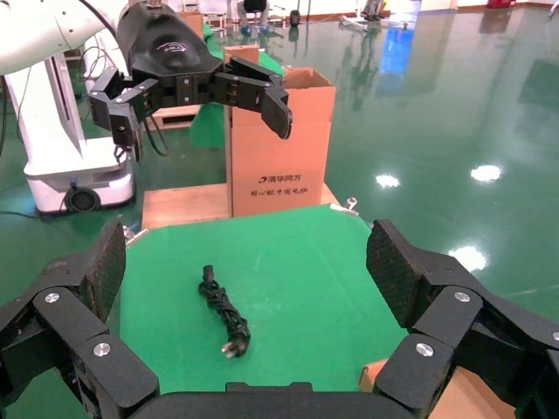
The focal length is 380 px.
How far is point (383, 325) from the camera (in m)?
0.694
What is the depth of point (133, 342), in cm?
68.1
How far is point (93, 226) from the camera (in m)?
2.242
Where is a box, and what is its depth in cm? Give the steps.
Position in the image: (274, 165)
Edges: (226, 143), (328, 139)
Size in pixels = sqrt((328 - 226)^2 + (143 - 139)^2) = 102 px
True size ≈ 43.0 cm
Distance = focal length * true size / size in pixels = 380 * 43.0 / 102 = 160.2 cm
